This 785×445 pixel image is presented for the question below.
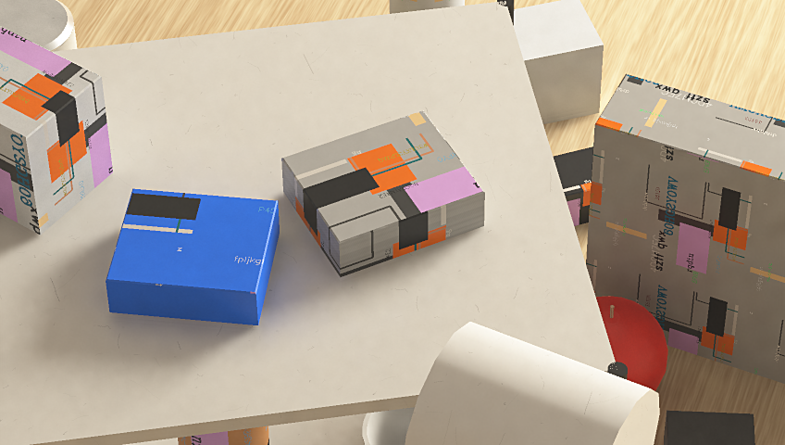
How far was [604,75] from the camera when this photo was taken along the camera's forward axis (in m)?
1.984

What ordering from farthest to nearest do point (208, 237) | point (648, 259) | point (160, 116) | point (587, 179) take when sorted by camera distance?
point (587, 179) → point (648, 259) → point (160, 116) → point (208, 237)

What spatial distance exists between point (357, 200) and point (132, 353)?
151 mm

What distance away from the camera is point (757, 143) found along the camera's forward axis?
1651mm

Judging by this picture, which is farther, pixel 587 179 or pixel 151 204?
pixel 587 179

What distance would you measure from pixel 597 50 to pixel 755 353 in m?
0.292

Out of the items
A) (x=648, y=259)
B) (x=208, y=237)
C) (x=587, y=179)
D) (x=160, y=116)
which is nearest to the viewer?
(x=208, y=237)

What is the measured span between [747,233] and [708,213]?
29mm

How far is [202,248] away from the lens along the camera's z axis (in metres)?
1.363

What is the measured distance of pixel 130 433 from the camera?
1306 millimetres

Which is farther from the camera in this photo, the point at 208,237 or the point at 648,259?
the point at 648,259

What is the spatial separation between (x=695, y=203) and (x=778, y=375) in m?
0.156

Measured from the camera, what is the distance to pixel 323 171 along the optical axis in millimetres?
1404

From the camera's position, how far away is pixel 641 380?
169.2 cm

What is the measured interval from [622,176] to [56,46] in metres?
0.446

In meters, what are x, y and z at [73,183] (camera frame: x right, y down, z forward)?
(-0.180, -0.022, 1.414)

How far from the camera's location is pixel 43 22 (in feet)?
6.122

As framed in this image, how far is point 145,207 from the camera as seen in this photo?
4.550 ft

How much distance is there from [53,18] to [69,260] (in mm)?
511

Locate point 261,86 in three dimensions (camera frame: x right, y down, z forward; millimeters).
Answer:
(-78, -81, 1497)

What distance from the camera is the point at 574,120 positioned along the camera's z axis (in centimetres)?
194.8

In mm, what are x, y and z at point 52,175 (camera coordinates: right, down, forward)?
(-189, -26, 1393)
